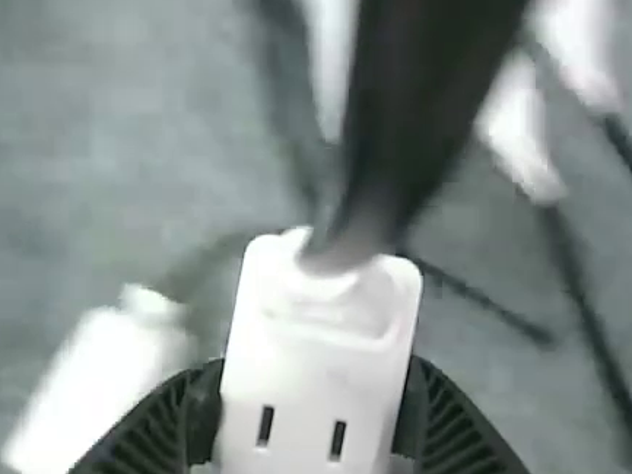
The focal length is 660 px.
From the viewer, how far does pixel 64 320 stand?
7.61 inches

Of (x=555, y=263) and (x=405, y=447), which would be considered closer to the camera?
(x=405, y=447)

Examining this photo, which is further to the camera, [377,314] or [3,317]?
[3,317]

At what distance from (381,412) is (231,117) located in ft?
0.339

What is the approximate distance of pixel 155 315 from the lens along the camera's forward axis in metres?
0.178

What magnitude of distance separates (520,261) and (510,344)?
0.084 feet

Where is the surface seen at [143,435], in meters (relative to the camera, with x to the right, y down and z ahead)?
(-0.027, 0.031, 0.101)

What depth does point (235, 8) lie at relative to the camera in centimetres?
18.6

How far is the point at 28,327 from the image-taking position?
19.3 centimetres

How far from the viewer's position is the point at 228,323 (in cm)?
19.4

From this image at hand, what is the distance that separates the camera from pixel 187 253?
192 mm

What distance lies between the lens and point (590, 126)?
0.190 m

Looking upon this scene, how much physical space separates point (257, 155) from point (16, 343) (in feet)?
0.291

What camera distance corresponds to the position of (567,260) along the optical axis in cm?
19.4

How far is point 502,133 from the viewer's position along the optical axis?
0.177m

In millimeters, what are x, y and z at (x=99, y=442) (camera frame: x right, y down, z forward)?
(-33, 31, 100)

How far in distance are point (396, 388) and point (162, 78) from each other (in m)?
0.115

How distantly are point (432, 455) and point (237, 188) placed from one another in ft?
0.363

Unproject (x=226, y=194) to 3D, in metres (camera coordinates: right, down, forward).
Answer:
(-0.025, -0.012, 0.191)

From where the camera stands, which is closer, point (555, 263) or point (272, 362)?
point (272, 362)

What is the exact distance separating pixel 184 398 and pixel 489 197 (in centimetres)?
11.5
